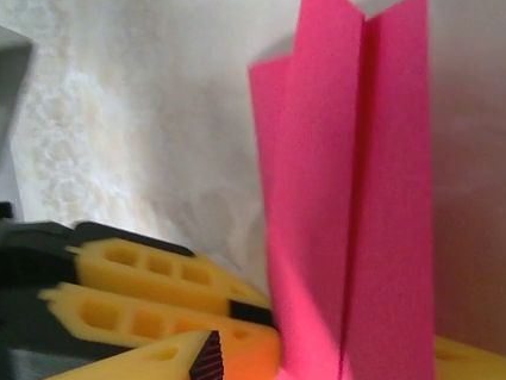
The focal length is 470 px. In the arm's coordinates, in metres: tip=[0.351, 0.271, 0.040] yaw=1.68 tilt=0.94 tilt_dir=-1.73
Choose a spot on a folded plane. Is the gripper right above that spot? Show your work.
Folded plane: pixel (356, 194)
Spot straight below the gripper: (391, 312)
Error right in the picture ~ -0.003 m
Error up in the picture ~ 0.029 m
Picture right, in the arm's axes = (cos(yaw), sin(yaw)) = (cos(1.68), sin(1.68)) = (-0.109, 0.994)
Picture up, in the arm's axes = (-sin(yaw), cos(yaw)) = (-0.994, -0.109)
Move = error right * picture right + error up * picture up = -0.003 * (-0.109, 0.994) + 0.029 * (-0.994, -0.109) = (-0.028, -0.006) m
New position = tip + move = (0.351, 0.271) + (-0.028, -0.006) = (0.323, 0.265) m
Distance to move = sqrt((-0.028)**2 + (-0.006)**2) = 0.029 m
Lined up (within 0.02 m)? 0.029 >= 0.02, so no
